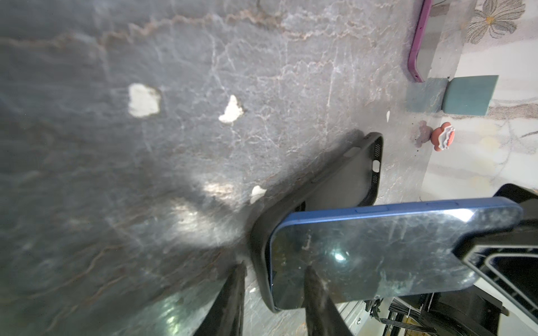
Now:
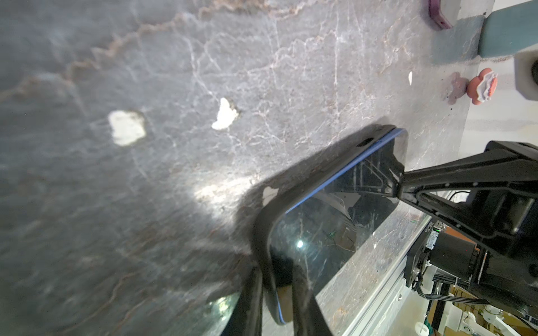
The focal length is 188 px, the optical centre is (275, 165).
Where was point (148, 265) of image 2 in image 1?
[133, 240]
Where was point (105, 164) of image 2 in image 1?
[116, 130]
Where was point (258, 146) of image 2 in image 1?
[255, 145]
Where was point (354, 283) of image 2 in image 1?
hidden
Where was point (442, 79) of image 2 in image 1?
[412, 123]
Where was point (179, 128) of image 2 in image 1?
[190, 112]
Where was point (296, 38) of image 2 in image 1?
[301, 59]
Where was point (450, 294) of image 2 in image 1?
[404, 322]
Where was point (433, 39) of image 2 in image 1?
[408, 88]
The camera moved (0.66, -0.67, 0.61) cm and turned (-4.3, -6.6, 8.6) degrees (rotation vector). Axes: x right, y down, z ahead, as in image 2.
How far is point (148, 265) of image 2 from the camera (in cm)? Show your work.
Same point in image 1: (133, 240)
Lens distortion: small, but non-square pixels can throw off triangulation
Depth ~ 6.3 cm
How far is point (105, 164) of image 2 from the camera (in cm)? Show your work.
Same point in image 1: (116, 130)
Lens distortion: small
Without the rotation = (116, 130) rotated by (4.3, 6.6, -8.6) degrees = (144, 140)
Disparity in x = 144 - 105 = 39 px
Pixels from centre = 144 - 275 = -131 px
Depth = (focal length * move right - pixels from centre * move ahead) / disparity = (188 * 0.66 - (-131) * 0.61) / 39 = (124.08 - (-79.91)) / 39 = 203.99 / 39 = 5.2 cm
